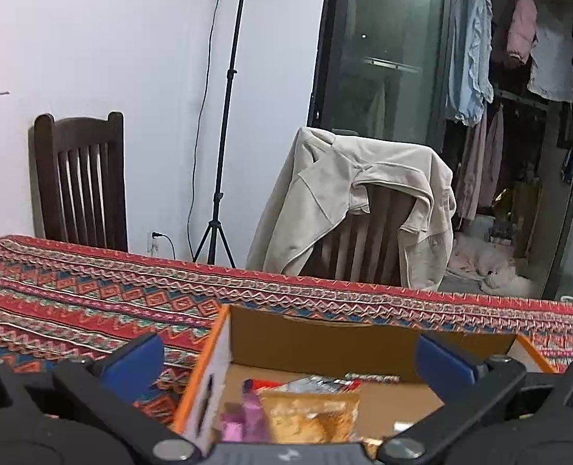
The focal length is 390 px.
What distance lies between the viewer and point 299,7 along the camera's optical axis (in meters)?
1.660

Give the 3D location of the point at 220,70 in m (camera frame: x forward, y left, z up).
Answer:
(1.643, 0.293, 0.720)

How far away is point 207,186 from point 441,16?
1504 mm

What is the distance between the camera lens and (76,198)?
85.9 cm

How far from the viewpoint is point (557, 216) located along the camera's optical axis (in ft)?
9.488

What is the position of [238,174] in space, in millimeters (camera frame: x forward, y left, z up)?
(1805, 223, 267)

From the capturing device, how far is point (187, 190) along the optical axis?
5.696 ft

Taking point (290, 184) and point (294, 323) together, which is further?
point (290, 184)

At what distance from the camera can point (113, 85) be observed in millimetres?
999

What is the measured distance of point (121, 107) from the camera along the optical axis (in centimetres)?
107.1

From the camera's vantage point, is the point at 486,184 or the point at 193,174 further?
the point at 486,184

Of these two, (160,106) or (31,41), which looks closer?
(31,41)

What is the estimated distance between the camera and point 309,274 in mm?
1235

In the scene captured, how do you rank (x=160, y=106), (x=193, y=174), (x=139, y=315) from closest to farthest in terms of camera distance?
1. (x=139, y=315)
2. (x=160, y=106)
3. (x=193, y=174)

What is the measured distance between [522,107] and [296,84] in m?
2.490

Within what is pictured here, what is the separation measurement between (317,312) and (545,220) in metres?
3.595

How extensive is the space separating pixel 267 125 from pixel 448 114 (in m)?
1.384

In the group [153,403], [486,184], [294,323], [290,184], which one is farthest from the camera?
[486,184]

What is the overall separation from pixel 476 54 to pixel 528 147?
1.597m

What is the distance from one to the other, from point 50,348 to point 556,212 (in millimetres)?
3720

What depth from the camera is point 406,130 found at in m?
1.980

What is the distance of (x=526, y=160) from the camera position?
10.956 feet

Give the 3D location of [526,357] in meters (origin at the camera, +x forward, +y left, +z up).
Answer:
(0.350, -0.256, -0.132)
